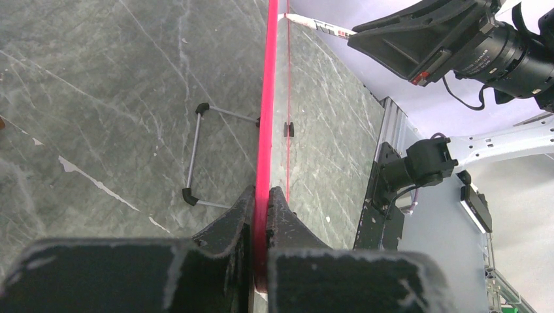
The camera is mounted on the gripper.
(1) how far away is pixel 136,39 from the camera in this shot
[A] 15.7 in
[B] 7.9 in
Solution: [A] 15.7 in
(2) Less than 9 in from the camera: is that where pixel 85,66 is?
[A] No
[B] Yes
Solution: [A] No
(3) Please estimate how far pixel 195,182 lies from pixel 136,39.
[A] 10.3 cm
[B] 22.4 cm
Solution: [B] 22.4 cm
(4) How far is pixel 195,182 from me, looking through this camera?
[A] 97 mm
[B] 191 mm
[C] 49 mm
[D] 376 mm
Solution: [D] 376 mm
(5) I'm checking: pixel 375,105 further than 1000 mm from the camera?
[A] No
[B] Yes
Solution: [A] No
